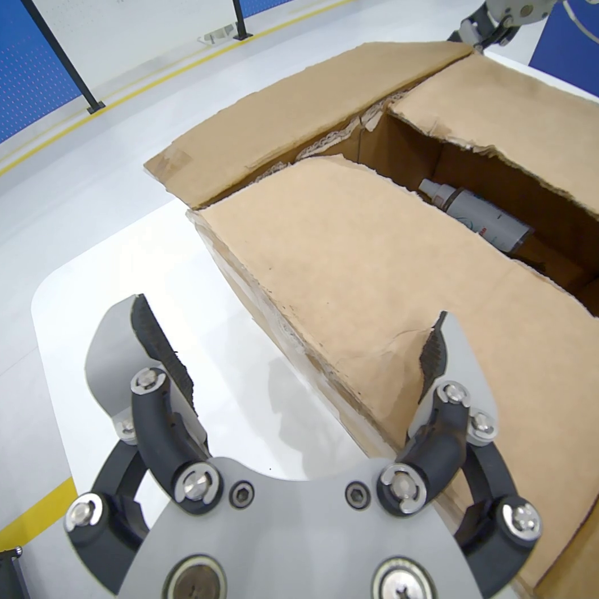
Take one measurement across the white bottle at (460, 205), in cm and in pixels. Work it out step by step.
Real size ≈ 12.8 cm
Edges: (422, 182), (522, 243)
Size in pixels = sqrt((522 - 422)^2 + (243 - 182)^2) = 117 px
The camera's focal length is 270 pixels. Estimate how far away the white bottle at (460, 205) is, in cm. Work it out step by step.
Depth = focal length * real size / size in pixels = 270 * 12.8 / 117 = 29.5 cm
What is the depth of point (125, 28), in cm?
173.7
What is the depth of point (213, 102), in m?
1.759
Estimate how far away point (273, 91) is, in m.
0.238
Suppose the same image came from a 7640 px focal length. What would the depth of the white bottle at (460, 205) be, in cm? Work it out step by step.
Depth = focal length * real size / size in pixels = 7640 * 12.8 / 117 = 835.8 cm
